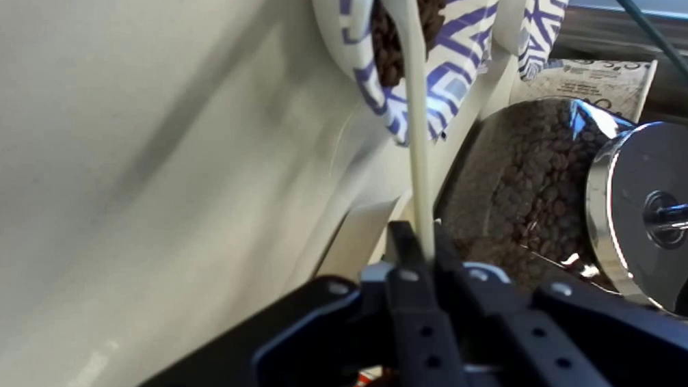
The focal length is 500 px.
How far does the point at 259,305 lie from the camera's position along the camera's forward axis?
208 mm

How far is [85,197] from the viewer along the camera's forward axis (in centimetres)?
12.3

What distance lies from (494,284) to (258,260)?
0.102 m

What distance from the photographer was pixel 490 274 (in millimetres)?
132

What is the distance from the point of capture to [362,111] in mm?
240

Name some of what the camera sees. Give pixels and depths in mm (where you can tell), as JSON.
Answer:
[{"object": "brown beans", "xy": [390, 53], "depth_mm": 218}, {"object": "patterned bowl", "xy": [467, 12], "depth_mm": 250}, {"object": "white spoon", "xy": [418, 132]}]

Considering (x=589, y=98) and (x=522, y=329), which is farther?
(x=589, y=98)

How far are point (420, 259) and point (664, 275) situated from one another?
257 mm

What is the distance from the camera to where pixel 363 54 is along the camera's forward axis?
5.89 inches

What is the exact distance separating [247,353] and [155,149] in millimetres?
69

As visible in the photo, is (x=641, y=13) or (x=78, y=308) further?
(x=641, y=13)

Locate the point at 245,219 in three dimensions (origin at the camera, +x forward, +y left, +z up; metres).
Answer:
(0.184, 0.036, -0.010)

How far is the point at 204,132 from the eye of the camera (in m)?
0.153

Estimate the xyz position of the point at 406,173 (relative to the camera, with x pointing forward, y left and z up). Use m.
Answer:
(0.316, -0.039, 0.013)

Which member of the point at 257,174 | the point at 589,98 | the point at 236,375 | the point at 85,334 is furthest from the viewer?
the point at 589,98

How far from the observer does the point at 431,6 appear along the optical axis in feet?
0.768

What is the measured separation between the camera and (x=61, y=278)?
123mm

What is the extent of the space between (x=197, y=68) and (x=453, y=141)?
0.274m
